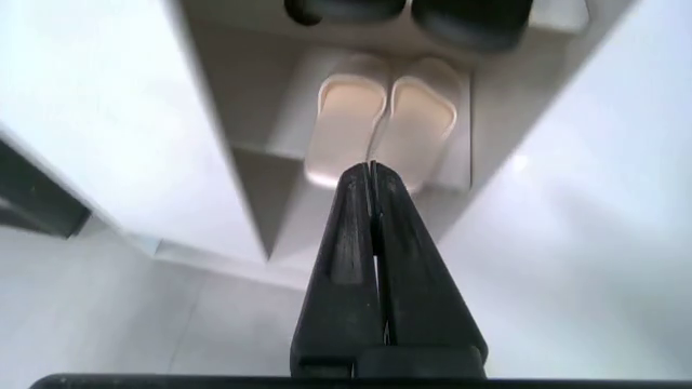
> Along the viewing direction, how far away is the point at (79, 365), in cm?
about 64.1 cm
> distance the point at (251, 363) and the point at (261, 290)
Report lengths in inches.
about 5.3 in
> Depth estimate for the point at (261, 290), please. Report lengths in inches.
about 27.8 in
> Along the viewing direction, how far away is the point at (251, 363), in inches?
about 25.5 in
